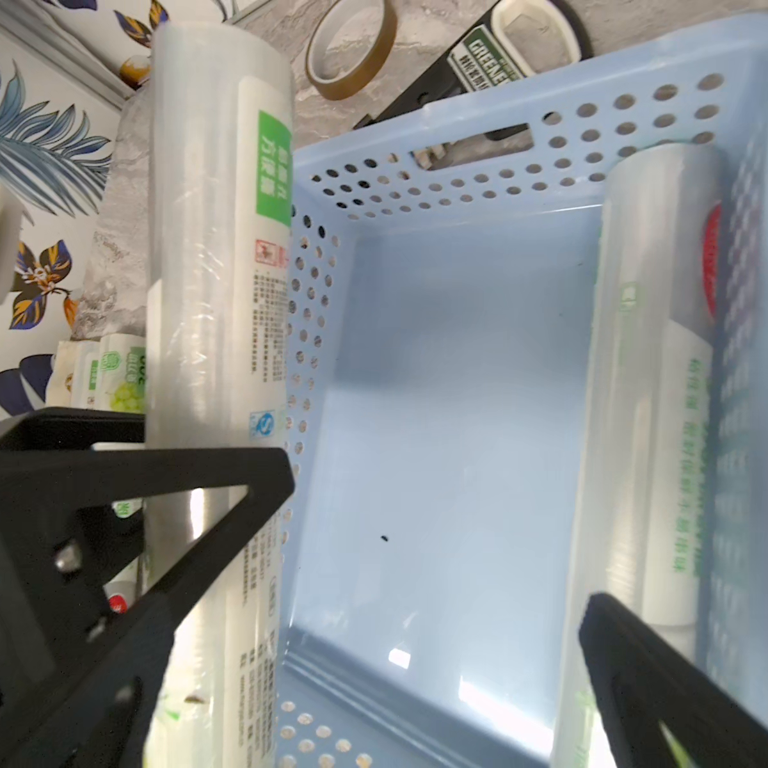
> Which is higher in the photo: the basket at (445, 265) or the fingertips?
The basket at (445, 265) is higher in the photo.
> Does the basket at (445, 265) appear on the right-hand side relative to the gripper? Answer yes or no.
yes
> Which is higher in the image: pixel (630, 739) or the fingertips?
In the image, the fingertips appear higher than pixel (630, 739).
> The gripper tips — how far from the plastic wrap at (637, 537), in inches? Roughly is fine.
That's about 5 inches.
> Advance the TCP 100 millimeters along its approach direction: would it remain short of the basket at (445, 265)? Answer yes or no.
yes
